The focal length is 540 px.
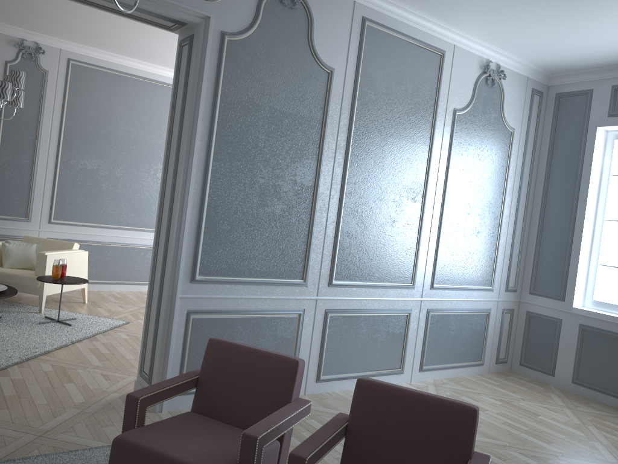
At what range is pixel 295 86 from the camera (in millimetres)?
3353

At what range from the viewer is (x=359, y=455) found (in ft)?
6.38

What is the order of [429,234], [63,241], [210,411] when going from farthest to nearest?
[63,241], [429,234], [210,411]

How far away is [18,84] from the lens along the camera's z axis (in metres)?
4.29

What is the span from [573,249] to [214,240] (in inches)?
126

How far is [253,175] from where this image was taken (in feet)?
10.6

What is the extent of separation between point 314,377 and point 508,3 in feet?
9.17

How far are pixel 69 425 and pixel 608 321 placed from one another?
398cm

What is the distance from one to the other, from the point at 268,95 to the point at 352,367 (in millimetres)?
1984

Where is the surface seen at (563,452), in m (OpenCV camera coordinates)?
(1.52, 1.37, 3.19)

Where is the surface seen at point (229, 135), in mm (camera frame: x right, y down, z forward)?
(-466, -507, 3120)

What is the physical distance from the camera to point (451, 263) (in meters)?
4.37

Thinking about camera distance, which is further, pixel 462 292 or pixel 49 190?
pixel 49 190

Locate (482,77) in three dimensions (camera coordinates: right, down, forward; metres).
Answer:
(1.42, -1.19, 4.37)

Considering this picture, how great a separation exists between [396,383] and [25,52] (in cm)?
500

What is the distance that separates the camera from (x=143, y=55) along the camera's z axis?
601 cm

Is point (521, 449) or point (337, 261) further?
point (337, 261)

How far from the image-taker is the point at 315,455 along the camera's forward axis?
1.74m

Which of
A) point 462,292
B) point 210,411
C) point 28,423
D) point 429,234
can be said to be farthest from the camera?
point 462,292

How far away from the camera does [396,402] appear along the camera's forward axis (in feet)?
6.37

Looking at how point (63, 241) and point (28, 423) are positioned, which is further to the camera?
point (63, 241)

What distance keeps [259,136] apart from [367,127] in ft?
2.87

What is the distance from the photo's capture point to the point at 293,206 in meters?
3.43
